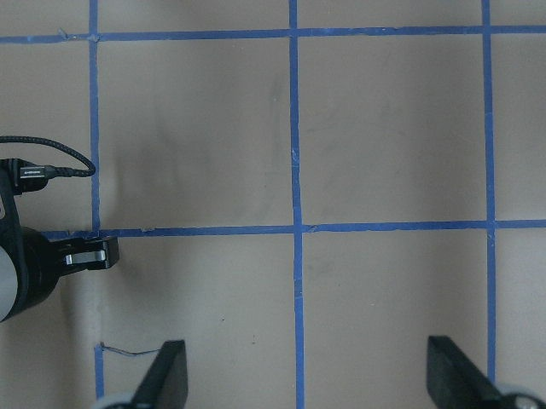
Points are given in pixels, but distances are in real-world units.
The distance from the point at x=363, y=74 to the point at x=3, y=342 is 554 millimeters.
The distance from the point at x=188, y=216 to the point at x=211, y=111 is 132 millimeters.
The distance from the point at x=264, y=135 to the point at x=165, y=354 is 379 millimeters.
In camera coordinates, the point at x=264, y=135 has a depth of 486 millimeters.
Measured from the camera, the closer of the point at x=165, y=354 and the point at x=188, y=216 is the point at x=165, y=354.
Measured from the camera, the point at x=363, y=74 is 486 millimeters away.
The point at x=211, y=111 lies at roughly 485 millimeters from the camera.
